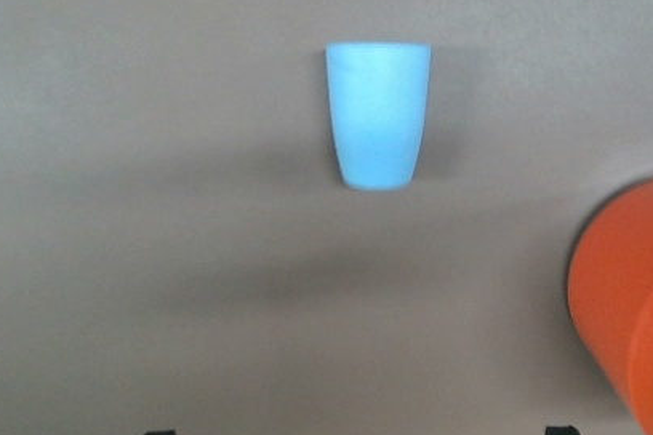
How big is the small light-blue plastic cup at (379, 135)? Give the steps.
True size ≈ 10.9 cm
Edge pixels: (379, 42), (379, 189)
Size in pixels = 189 - 42 = 147 px
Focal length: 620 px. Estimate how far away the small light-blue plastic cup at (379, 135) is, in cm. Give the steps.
Distance = focal length × true size / size in pixels = 620 × 10.9 / 147 = 46.0 cm
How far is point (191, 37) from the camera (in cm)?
50.0
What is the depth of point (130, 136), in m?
0.52
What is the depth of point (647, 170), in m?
0.51
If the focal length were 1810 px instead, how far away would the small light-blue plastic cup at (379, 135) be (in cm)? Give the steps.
Distance = focal length × true size / size in pixels = 1810 × 10.9 / 147 = 134.2 cm
